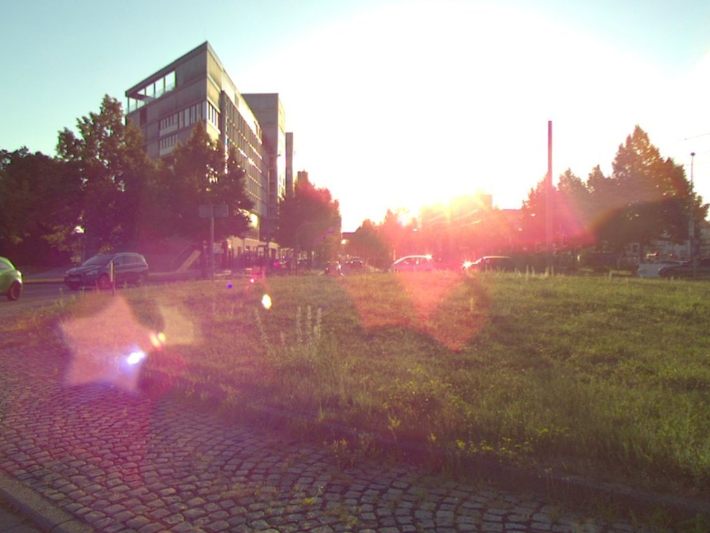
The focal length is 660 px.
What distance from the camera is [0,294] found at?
64.9 ft

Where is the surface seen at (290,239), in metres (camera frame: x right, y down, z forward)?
(-7.90, -3.24, 79.43)

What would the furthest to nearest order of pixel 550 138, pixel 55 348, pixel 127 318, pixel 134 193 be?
1. pixel 134 193
2. pixel 550 138
3. pixel 127 318
4. pixel 55 348

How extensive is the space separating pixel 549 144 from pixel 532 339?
30736 millimetres

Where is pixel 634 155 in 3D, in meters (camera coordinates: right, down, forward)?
(28.51, -11.11, 70.48)

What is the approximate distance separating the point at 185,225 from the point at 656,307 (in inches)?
1752

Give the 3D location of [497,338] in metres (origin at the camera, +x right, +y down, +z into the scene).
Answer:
(1.90, 0.93, 9.20)

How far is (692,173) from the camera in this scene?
59.5m

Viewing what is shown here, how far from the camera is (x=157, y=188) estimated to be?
5172 centimetres

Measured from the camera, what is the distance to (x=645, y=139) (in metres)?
71.1

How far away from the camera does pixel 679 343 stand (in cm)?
870

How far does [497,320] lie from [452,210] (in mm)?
47765

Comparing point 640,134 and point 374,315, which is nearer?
point 374,315

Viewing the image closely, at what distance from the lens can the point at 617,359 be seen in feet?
24.2

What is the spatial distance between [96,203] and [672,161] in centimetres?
5623

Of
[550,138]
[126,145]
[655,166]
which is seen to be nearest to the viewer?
[550,138]

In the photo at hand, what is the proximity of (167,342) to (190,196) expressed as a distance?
146 ft

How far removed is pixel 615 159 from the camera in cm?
7316

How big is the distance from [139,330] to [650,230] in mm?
69044

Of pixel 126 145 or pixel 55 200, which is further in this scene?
pixel 126 145

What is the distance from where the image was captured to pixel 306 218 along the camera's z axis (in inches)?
3047

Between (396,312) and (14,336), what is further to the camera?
(396,312)

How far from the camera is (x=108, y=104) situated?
48470 mm
